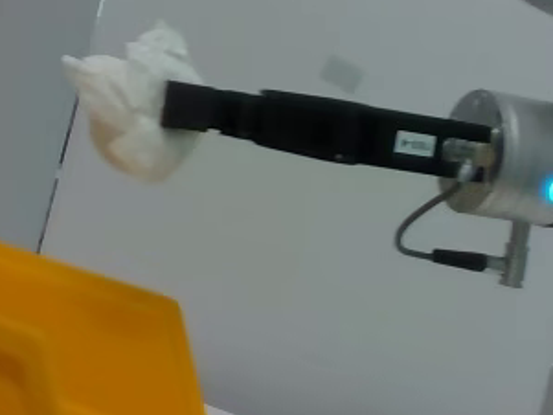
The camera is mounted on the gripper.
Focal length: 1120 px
The real-world distance between pixel (493,336) and pixel (524,30) is approximately twenty-three centimetres.
Of the two, the yellow trash can near (2,364) and pixel (541,269), the farther is pixel (541,269).
Straight-line distance, the yellow trash can near (2,364) to pixel (322,13): fifty-three centimetres.
For pixel (52,287) versus pixel (471,324), the deeper object is pixel (471,324).
Looking through the camera, pixel (493,336) is about eighty-six centimetres away.
From where the picture was taken, pixel (50,311) is about fifty-two centimetres away.
From the viewpoint of this photo, pixel (524,30) is eighty-five centimetres away.
